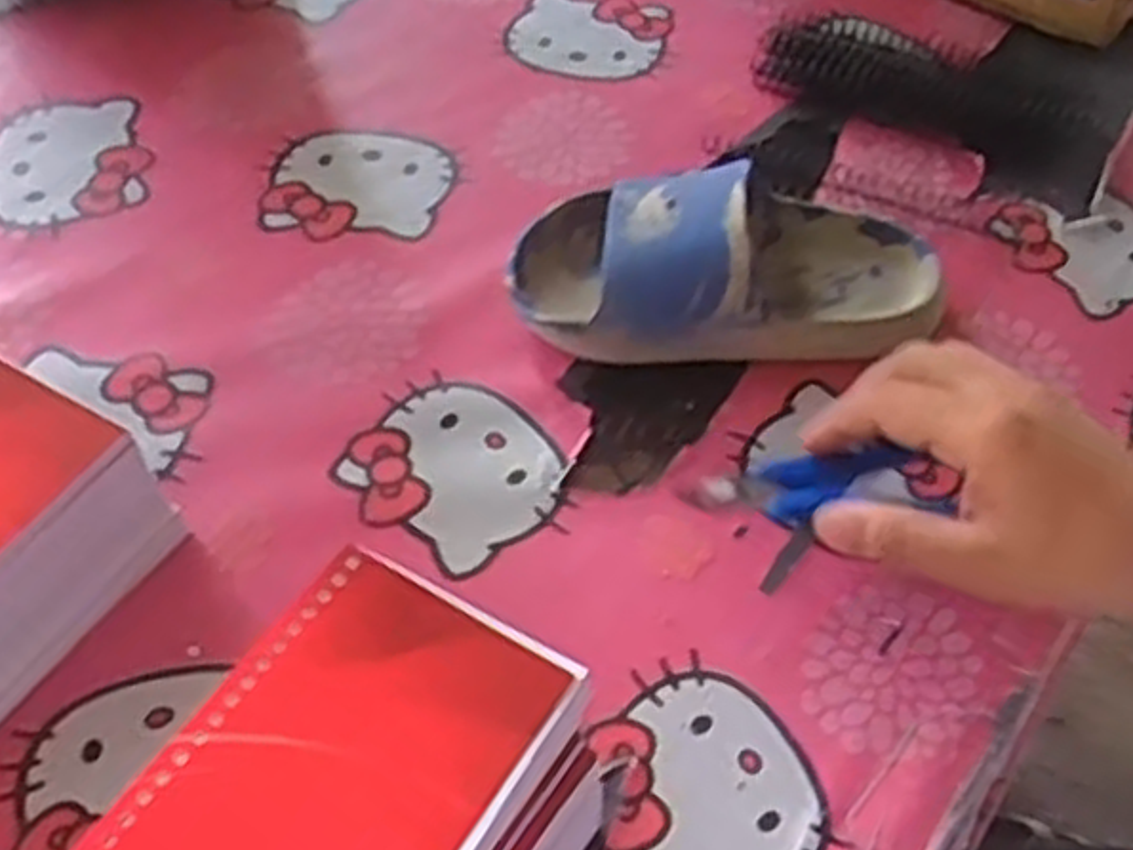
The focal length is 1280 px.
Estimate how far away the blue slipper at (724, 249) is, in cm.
52.8
